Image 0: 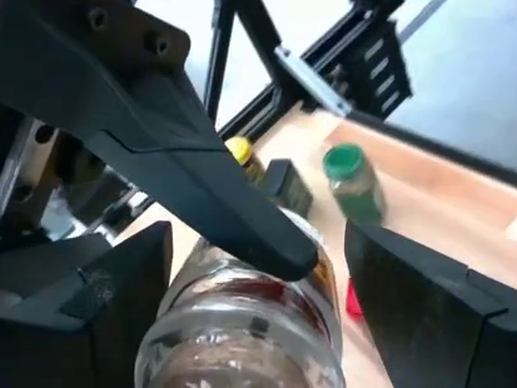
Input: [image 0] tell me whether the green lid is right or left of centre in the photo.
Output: right
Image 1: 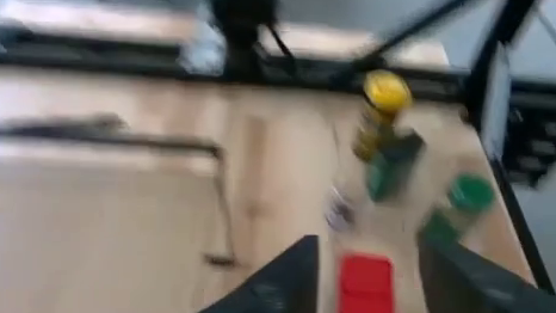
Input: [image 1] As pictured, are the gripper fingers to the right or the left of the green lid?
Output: left
